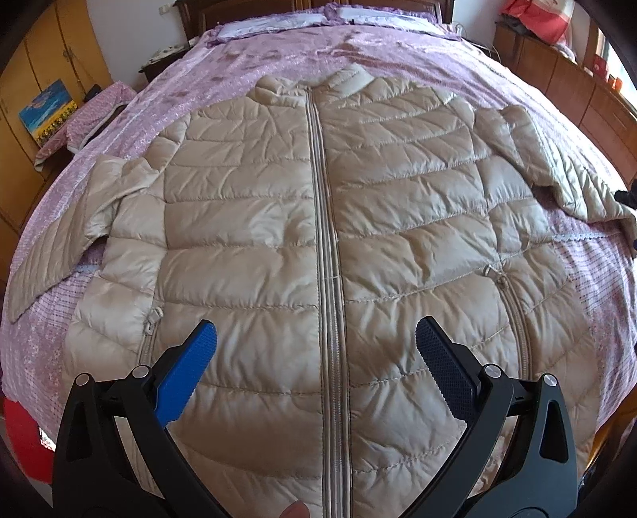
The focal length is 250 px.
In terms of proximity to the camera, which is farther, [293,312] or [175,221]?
[175,221]

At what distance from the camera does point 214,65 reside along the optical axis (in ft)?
1.963

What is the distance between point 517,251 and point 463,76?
1.839 feet

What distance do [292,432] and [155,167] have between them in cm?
28.8

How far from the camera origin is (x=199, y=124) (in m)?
0.260

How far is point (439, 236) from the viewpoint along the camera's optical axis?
148 millimetres

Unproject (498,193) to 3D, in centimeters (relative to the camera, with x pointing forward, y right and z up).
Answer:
(16.1, 15.9, 5.3)

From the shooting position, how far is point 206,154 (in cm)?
22.5

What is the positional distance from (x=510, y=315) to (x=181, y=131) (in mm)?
392

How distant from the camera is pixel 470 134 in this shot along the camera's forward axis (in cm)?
19.5

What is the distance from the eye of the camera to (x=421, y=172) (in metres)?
0.176

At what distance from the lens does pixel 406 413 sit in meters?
0.094

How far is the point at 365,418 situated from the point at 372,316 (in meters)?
0.055

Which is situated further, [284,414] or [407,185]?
[407,185]

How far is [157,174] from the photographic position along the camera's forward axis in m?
0.216

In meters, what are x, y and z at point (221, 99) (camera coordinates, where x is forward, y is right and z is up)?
(0.354, -0.171, 0.284)
